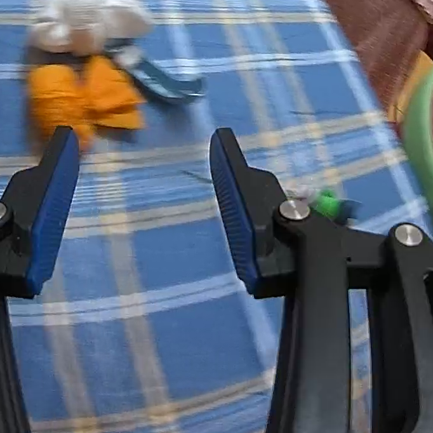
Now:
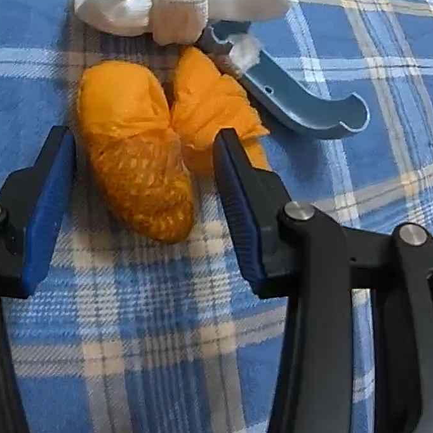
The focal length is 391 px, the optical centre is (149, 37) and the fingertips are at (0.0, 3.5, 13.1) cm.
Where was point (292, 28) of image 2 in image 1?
[175, 40]
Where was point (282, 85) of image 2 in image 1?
[157, 75]
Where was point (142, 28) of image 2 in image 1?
[64, 46]
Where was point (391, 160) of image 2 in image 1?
[251, 123]
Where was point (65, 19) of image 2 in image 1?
[24, 46]
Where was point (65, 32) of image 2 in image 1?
[25, 53]
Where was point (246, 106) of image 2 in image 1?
[129, 87]
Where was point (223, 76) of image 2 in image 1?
[114, 70]
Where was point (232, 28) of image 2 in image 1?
[120, 42]
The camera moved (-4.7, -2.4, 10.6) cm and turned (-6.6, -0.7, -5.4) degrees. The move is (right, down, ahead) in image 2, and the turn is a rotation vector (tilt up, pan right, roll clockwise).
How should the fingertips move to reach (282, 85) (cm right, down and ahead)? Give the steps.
Same point in image 1: (157, 75)
Lens distortion: small
Corrected for the turn = (157, 75) rotated by (6.6, 0.7, 5.4) degrees = (160, 31)
Disparity in x = 160 - 282 = -122 px
Pixels from centre = 160 - 149 = 11 px
Depth = (focal length · move right - pixels from centre · move ahead) / disparity = (391 · (-4.7) - 11 · 10.6) / (-122) = (-1837.7 - 116.6) / (-122) = -1954.3 / (-122) = 16.0 cm
Right of the camera ≈ 5.7 cm
Down from the camera ≈ 2.1 cm
Offset = (right, down, depth) - fingertips = (5.7, 2.1, 16.0) - (0.0, 3.5, 13.1) = (5.7, -1.4, 2.9) cm
Between the fingers? no
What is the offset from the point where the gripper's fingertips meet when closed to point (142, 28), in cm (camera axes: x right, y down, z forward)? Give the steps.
Same point in image 1: (64, 46)
Lens distortion: small
Corrected for the turn = (64, 46) rotated by (6.6, 0.7, 5.4) degrees = (70, -7)
Disparity in x = 70 - 142 = -72 px
Pixels from centre = 70 - 149 = -79 px
Depth = (focal length · move right - pixels from centre · move ahead) / disparity = (391 · (-4.7) - (-79) · 10.6) / (-72) = (-1837.7 - (-837.4)) / (-72) = -1000.3 / (-72) = 13.9 cm
Right of the camera = (x - centre x) · depth / focal length = (142 - 149) · 13.9 / 391 = -0.2 cm
Down from the camera = (y - centre y) · depth / focal length = (28 - 37) · 13.9 / 391 = -0.3 cm
Offset = (right, down, depth) - fingertips = (-0.2, -0.3, 13.9) - (0.0, 3.5, 13.1) = (-0.2, -3.8, 0.8) cm
Between the fingers? no
